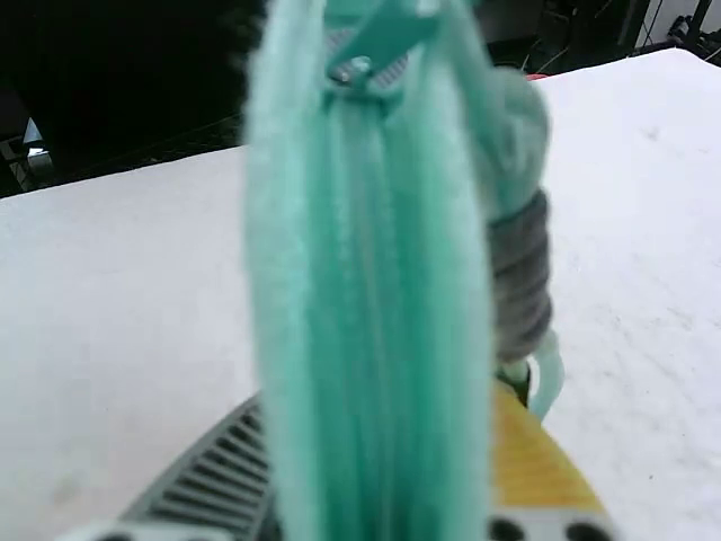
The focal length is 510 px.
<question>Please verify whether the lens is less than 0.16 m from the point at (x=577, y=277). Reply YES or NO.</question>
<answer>NO</answer>
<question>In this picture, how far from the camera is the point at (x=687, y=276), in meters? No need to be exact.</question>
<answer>0.35 m</answer>
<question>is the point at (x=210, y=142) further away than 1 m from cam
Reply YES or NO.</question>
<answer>NO</answer>
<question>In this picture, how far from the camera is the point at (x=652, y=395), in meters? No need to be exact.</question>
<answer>0.28 m</answer>
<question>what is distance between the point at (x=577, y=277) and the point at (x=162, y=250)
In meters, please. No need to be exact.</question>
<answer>0.30 m</answer>
